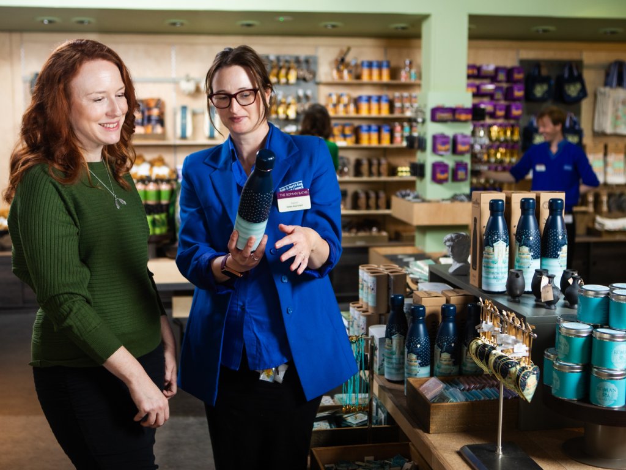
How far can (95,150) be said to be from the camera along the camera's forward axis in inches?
64.6

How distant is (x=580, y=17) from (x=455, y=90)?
58.5 inches

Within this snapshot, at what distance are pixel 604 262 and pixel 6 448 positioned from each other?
6325 mm

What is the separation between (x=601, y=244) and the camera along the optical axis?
7.48 m

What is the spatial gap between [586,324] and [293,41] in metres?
6.51

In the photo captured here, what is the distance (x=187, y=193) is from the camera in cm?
181

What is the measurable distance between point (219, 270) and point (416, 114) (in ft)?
18.3

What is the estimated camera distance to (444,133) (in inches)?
264

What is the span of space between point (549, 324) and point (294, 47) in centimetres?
635

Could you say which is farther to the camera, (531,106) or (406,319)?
(531,106)

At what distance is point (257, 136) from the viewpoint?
5.81ft

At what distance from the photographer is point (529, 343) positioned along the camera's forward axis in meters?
1.85

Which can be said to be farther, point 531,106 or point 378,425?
point 531,106

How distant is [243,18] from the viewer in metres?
6.66

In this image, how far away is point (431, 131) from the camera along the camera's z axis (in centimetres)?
668

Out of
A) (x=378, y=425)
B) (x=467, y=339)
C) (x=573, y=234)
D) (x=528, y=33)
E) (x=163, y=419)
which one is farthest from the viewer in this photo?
(x=528, y=33)

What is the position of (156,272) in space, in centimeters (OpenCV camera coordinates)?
(-117, 28, 496)

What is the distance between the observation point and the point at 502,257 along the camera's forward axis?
7.28 ft

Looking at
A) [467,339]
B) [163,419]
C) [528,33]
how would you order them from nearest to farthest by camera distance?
[163,419], [467,339], [528,33]

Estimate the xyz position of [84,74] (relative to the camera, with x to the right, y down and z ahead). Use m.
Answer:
(-0.54, -0.38, 1.55)

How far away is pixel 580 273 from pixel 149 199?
4.99m

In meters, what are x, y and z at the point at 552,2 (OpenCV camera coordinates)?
(2.40, -2.33, 6.62)

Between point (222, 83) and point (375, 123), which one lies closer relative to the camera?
point (222, 83)
